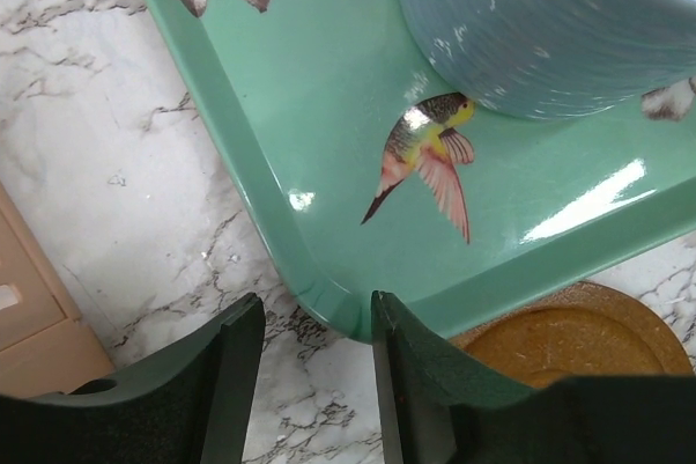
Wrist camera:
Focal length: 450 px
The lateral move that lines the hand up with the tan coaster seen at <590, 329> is 10 centimeters right.
